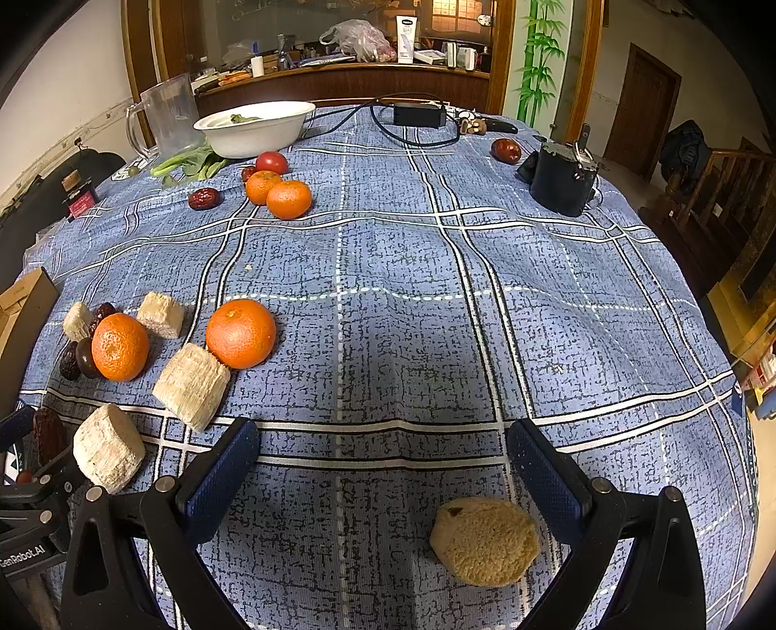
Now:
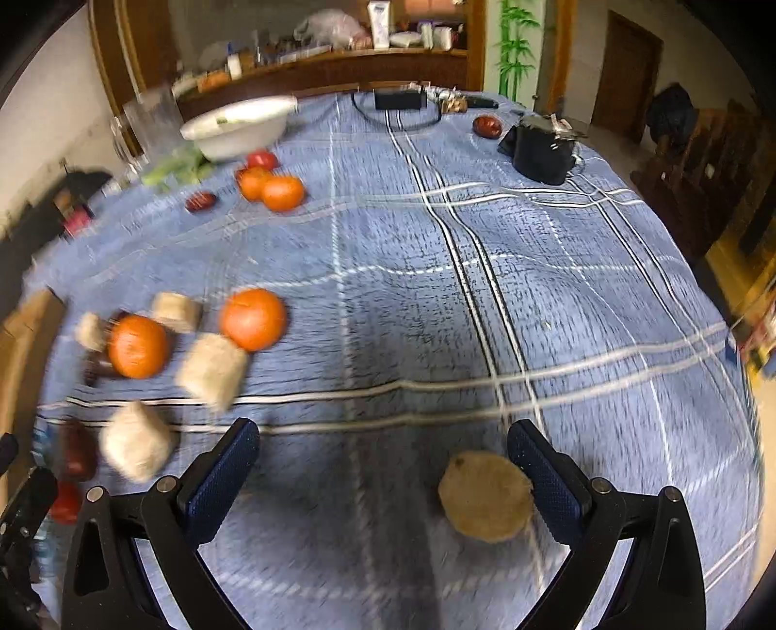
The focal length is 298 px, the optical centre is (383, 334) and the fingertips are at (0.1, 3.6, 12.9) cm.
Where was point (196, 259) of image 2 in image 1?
[192, 260]
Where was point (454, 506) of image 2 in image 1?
[449, 553]
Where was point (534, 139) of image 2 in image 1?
[556, 167]
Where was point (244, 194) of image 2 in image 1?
[249, 196]
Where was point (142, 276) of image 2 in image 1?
[135, 271]
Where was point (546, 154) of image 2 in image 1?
[567, 183]
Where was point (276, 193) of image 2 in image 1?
[282, 198]
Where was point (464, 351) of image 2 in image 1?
[469, 391]
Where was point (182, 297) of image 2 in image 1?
[170, 300]
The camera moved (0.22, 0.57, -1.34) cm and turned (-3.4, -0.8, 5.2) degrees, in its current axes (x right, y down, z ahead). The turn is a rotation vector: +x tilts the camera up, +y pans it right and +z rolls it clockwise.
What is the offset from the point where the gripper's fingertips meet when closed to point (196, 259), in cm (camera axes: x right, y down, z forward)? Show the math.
In image 1: (192, 260)
Lens distortion: too large to triangulate
Depth by eye ≈ 18.6 cm
Right of the camera ≈ -14.0 cm
Down from the camera ≈ -5.6 cm
Offset = (right, down, depth) − fingertips = (-14.0, -5.6, 18.6) − (0.1, 3.6, 12.9) = (-14.1, -9.2, 5.7) cm
Would the fingertips close on that exact spot? no
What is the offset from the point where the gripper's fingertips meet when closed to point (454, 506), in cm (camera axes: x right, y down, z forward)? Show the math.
In image 1: (449, 553)
Lens distortion: too large to triangulate
Depth by eye ≈ 9.2 cm
Right of the camera ≈ 2.6 cm
Down from the camera ≈ 6.2 cm
Offset = (right, down, depth) − fingertips = (2.6, 6.2, 9.2) − (0.1, 3.6, 12.9) = (2.5, 2.6, -3.7) cm
Would the fingertips close on that exact spot? maybe
